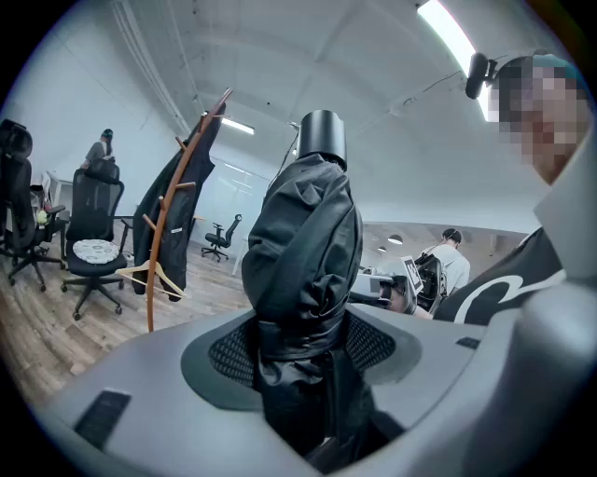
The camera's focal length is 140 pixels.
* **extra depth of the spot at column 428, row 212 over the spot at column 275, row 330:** 219 centimeters.
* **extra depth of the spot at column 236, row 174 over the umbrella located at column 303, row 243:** 361 centimeters.
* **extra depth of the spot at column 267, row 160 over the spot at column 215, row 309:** 250 centimeters.
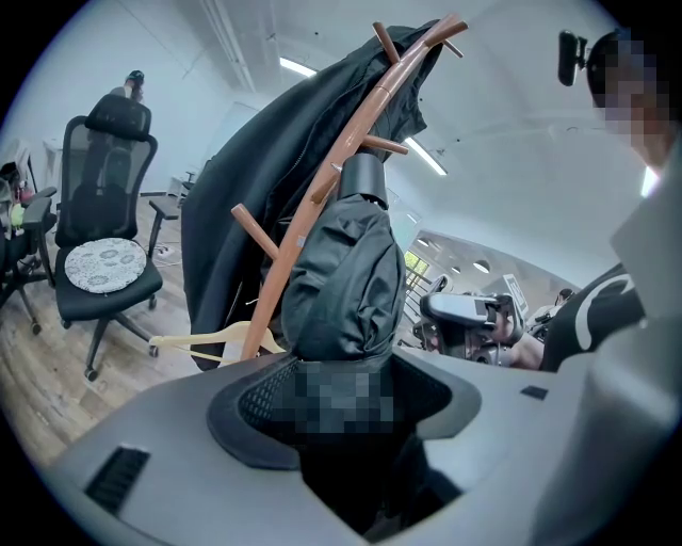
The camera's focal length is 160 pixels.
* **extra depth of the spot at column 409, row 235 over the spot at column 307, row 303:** 421 centimeters.
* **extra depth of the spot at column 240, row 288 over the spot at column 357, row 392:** 21 centimeters.
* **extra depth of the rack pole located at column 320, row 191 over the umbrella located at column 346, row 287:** 12 centimeters.
